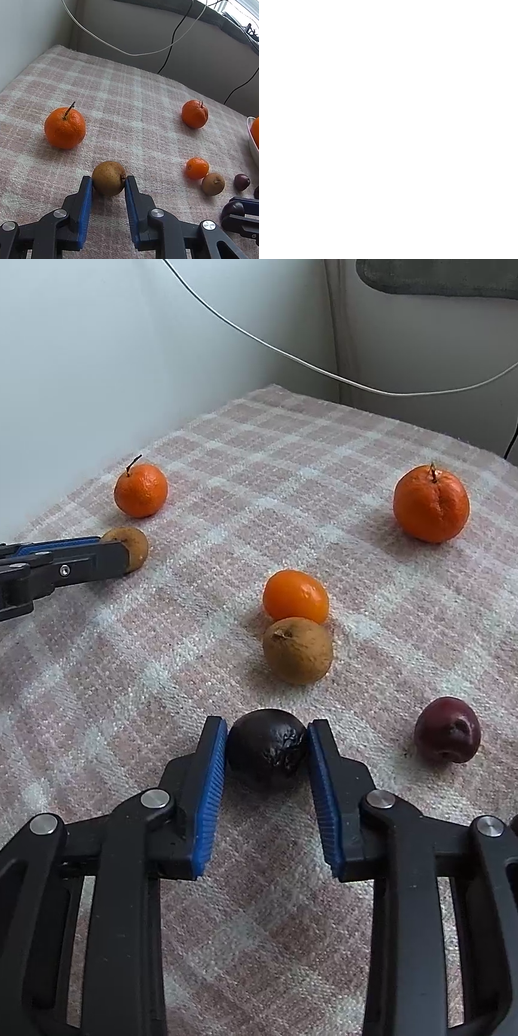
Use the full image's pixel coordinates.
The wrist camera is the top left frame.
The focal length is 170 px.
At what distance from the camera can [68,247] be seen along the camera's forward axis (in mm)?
60

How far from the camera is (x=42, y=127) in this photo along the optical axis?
0.15m

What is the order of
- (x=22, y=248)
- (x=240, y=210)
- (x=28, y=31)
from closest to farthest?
(x=22, y=248) < (x=240, y=210) < (x=28, y=31)

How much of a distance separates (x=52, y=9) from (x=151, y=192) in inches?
12.25

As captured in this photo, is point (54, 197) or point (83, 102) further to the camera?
point (83, 102)

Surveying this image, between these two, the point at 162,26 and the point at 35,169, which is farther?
the point at 162,26

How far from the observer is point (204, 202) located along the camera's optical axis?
15.6 cm

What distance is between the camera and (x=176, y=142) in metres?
0.21

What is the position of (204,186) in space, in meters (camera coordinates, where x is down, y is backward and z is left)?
(0.058, -0.162, -0.081)

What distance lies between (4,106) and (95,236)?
6.32 inches

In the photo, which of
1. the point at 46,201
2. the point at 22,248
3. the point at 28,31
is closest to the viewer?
the point at 22,248

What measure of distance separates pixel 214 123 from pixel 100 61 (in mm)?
229

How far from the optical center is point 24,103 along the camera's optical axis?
162 millimetres

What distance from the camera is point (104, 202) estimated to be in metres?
0.12

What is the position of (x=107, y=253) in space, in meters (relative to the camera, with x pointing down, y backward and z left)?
(0.086, -0.095, 0.013)

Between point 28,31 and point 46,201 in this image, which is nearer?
point 46,201

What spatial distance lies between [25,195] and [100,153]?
78 millimetres

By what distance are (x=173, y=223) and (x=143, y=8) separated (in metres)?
0.43

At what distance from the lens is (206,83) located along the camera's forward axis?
1.499ft

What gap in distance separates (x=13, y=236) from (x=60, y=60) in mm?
262

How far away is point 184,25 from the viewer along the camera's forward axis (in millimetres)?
353

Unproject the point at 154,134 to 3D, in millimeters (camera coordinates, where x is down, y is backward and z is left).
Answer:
(6, -201, -30)

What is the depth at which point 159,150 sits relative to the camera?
187 mm
